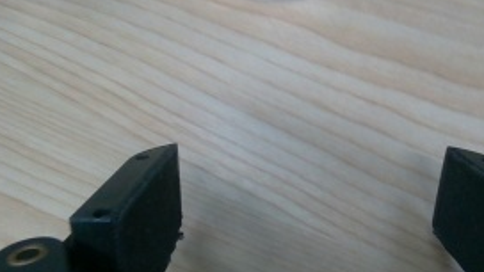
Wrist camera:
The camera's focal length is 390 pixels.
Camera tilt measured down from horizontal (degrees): 58
